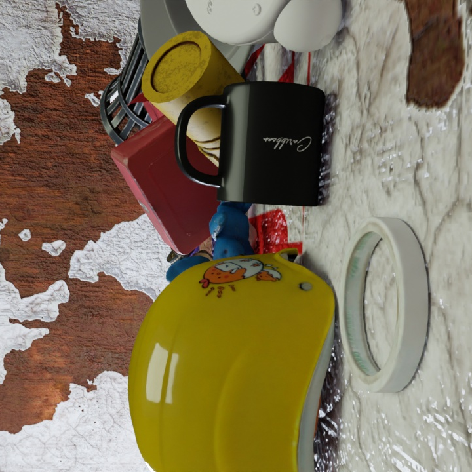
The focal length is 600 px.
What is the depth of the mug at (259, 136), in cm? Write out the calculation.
Opposite edges: (174, 144), (323, 144)
Actual span ≈ 11.4 cm
Span in the image = 323 − 174 = 149 px
Distance from the camera = focal length × actual span / span in the image = 600 × 11.4 / 149 = 45.9 cm
